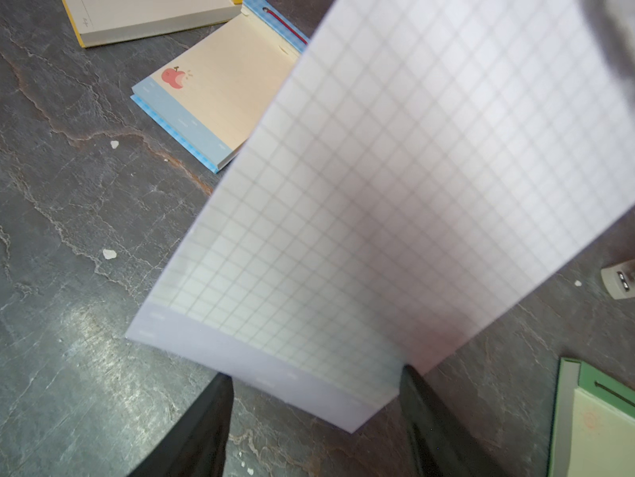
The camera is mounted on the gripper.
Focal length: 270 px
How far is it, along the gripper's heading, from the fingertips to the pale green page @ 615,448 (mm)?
Roughly 52 mm
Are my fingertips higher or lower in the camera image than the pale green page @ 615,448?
Higher
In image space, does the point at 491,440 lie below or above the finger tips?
Below
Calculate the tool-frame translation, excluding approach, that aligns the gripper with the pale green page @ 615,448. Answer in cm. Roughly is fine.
Right 23 cm, down 14 cm
